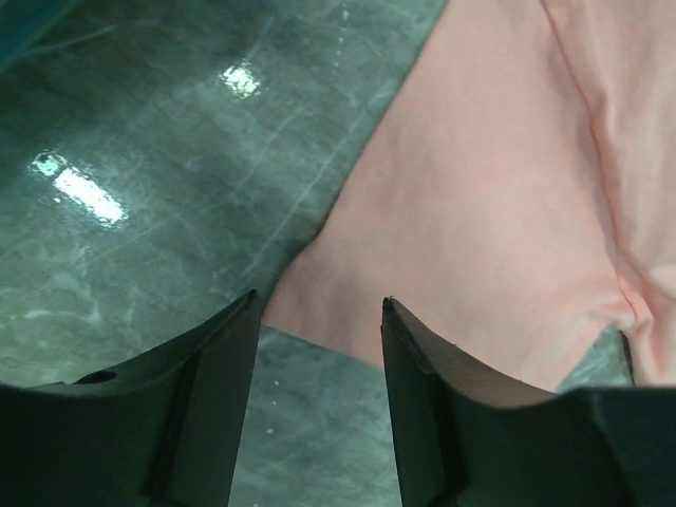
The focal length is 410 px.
> Does pixel [111, 25] or pixel [617, 230] sit farther from the camera? Answer in a sentence.
Of pixel [111, 25] and pixel [617, 230], the one with the larger depth is pixel [617, 230].
> Which of these is closer to the viewer: pixel [246, 374] or pixel [163, 243]? Answer in a sentence.
Comparing pixel [246, 374] with pixel [163, 243], the nearer to the camera is pixel [246, 374].
> Please tell me the depth of pixel [417, 411] as seen from the camera. Use centimetres. Answer in a sentence.
The distance between the lens and pixel [417, 411] is 8.7 cm.
> Pixel [379, 73] — depth? Use centimetres. Answer in a sentence.
The range from the camera to pixel [379, 73] is 16.4 cm.
> What's the straight distance from pixel [641, 361] over to pixel [111, 25]? Use centimetres. Answer in a sentence.
distance from pixel [641, 361] to pixel [111, 25] is roughly 33.1 cm
> For this image, determine the depth of pixel [641, 361]. Use centimetres. Answer in a sentence.
In this image, the depth of pixel [641, 361] is roughly 26.3 cm.
